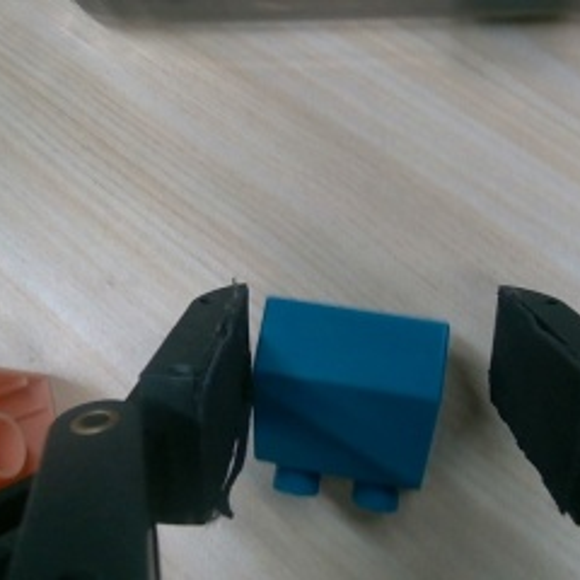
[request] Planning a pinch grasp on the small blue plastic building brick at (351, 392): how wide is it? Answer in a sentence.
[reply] Side to side, the width of the small blue plastic building brick at (351, 392) is about 1 inch.
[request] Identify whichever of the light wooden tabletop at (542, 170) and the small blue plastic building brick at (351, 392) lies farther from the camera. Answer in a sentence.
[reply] As for the light wooden tabletop at (542, 170) and the small blue plastic building brick at (351, 392), the farther away is the light wooden tabletop.
